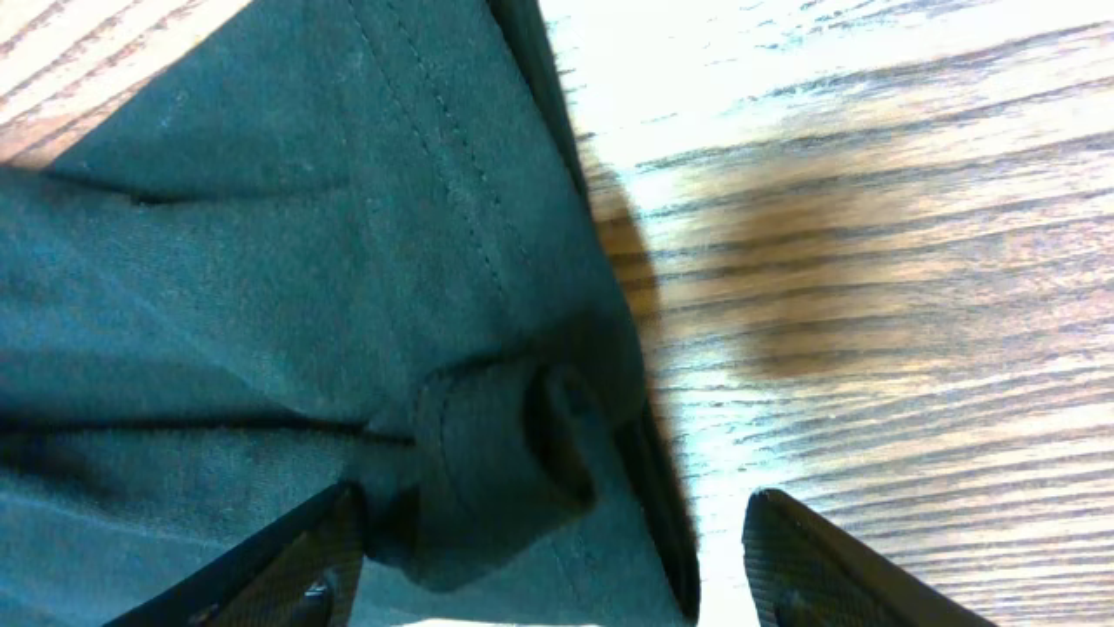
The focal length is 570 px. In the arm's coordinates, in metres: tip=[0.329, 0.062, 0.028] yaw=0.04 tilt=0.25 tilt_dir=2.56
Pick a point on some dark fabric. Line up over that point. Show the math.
Dark fabric: pixel (310, 289)
Going straight down, the gripper lands at: (571, 459)
Offset right in the picture ≈ -0.063 m
Offset up in the picture ≈ 0.029 m
Picture right, in the arm's axes = (cos(yaw), sin(yaw)) = (cos(0.04), sin(0.04)) = (0.999, 0.040)
Picture up, in the arm's axes = (-sin(yaw), cos(yaw)) = (-0.040, 0.999)
Move = offset right × picture right + offset up × picture up = -0.063 × (0.999, 0.040) + 0.029 × (-0.040, 0.999) = (-0.064, 0.026) m
Target = tip + move = (0.329, 0.062) + (-0.064, 0.026) = (0.265, 0.088) m
Length of the move = √((-0.064)² + 0.026²) = 0.069 m
Lined up before moving (within 0.02 m)? 0.069 ≥ 0.02, so no
